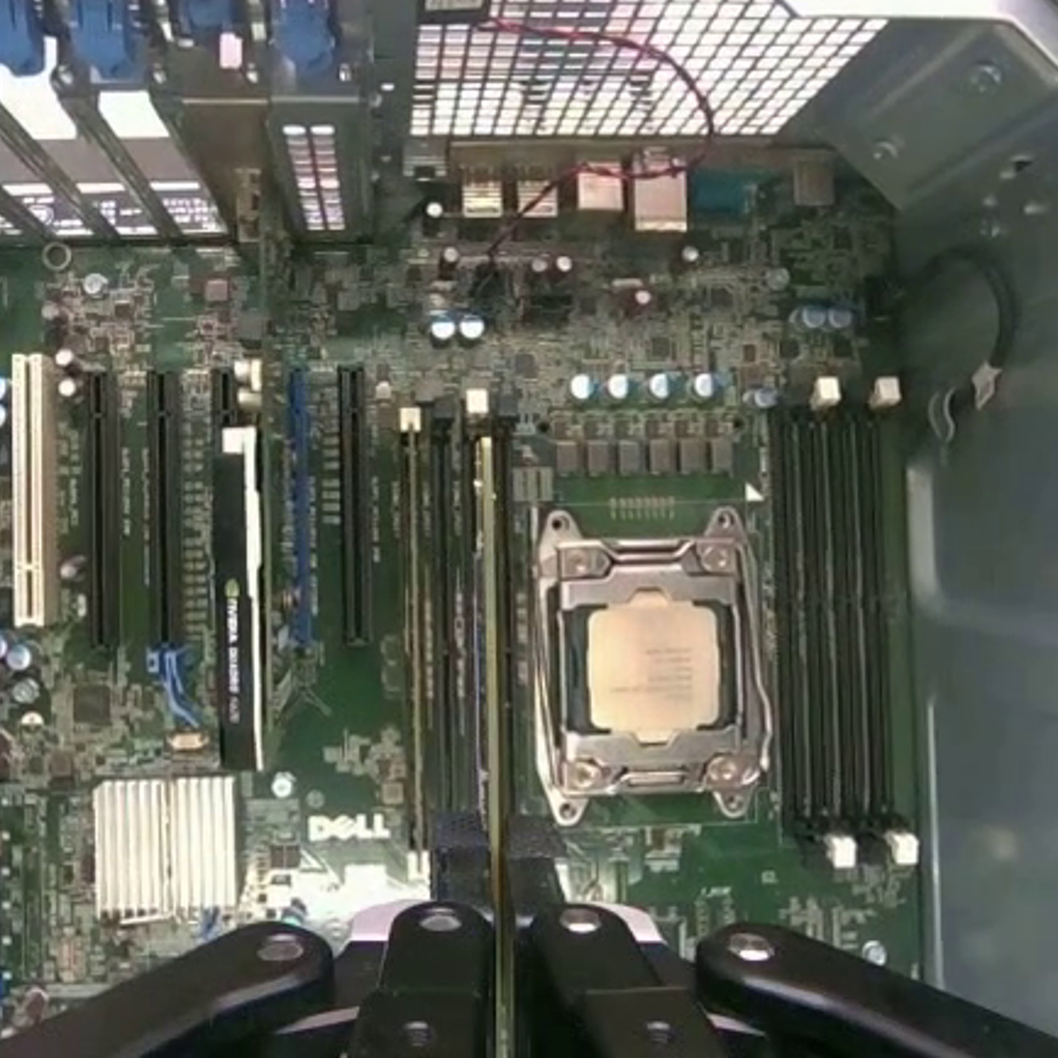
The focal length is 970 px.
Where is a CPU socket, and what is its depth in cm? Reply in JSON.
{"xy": [653, 702], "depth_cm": 31.3}
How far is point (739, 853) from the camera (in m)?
0.32
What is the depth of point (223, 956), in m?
0.11
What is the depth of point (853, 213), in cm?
33.1
